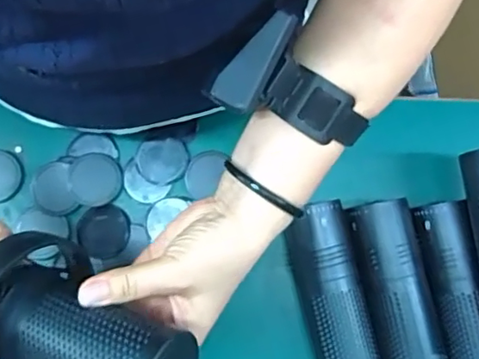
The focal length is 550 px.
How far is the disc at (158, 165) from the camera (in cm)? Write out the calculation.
Edges: (134, 161), (189, 161)
True size: about 5.3 cm
Apparent size = 189 - 134 = 55 px
Depth = focal length * true size / apparent size = 550 * 5.3 / 55 = 53.0 cm
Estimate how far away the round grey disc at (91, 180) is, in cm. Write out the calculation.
Edges: (68, 180), (122, 180)
True size: about 5.2 cm
Apparent size = 122 - 68 = 54 px
Depth = focal length * true size / apparent size = 550 * 5.2 / 54 = 53.0 cm
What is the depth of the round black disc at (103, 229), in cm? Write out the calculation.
Edges: (103, 205), (103, 261)
True size: about 5.3 cm
Apparent size = 261 - 205 = 56 px
Depth = focal length * true size / apparent size = 550 * 5.3 / 56 = 52.1 cm
